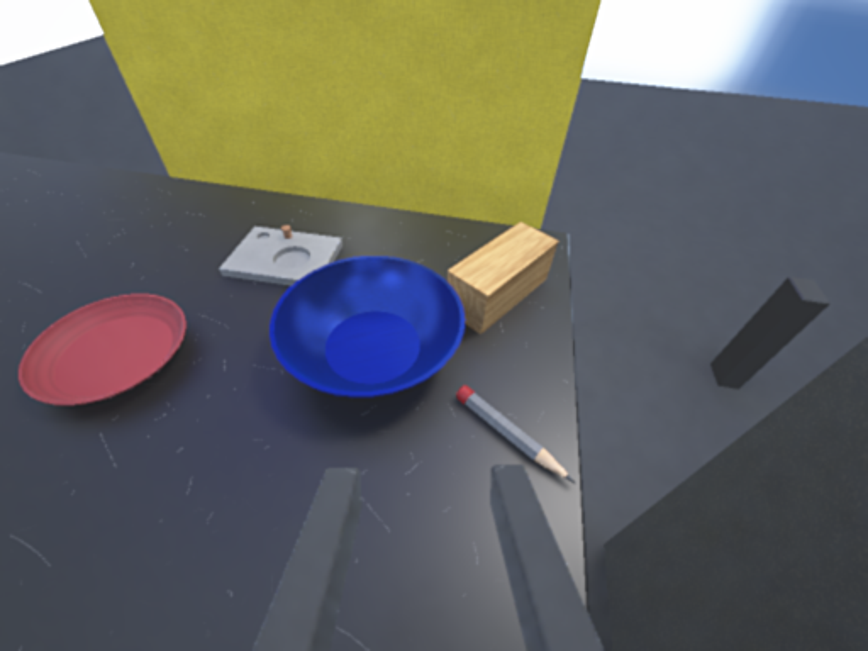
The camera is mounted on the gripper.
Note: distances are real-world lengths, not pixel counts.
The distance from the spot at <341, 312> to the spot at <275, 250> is 10.6 cm.
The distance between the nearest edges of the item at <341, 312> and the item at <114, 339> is 7.1 cm.
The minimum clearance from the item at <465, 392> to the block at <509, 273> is 5.6 cm.
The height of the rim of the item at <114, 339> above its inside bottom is 1.1 cm.
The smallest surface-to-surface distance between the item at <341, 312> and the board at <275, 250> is 2.9 cm.
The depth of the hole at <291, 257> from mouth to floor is 0.6 cm.
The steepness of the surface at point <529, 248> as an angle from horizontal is 1°.
